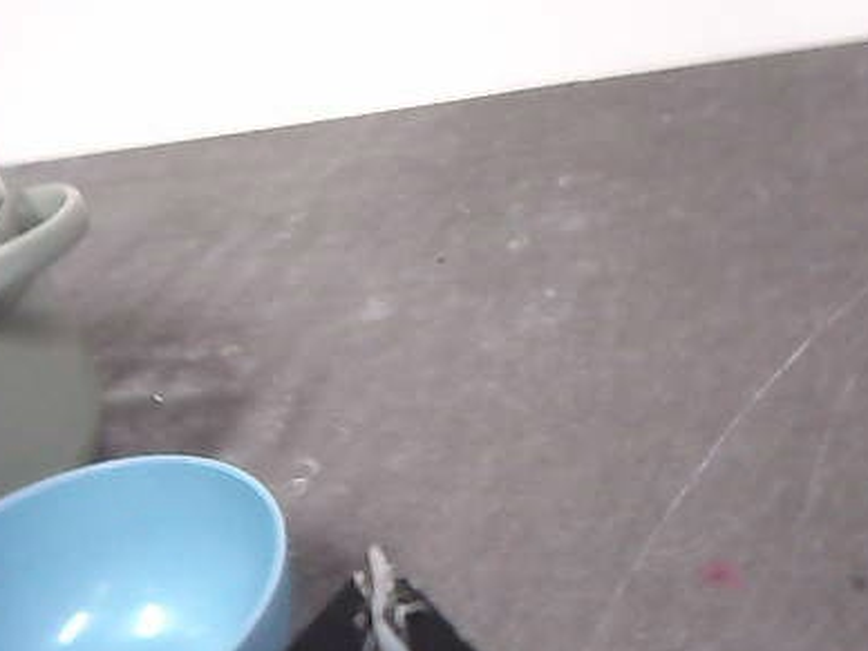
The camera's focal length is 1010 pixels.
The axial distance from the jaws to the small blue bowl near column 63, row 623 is 15.6 cm.
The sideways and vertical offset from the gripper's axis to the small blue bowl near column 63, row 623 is 9.9 cm left and 10.6 cm down.
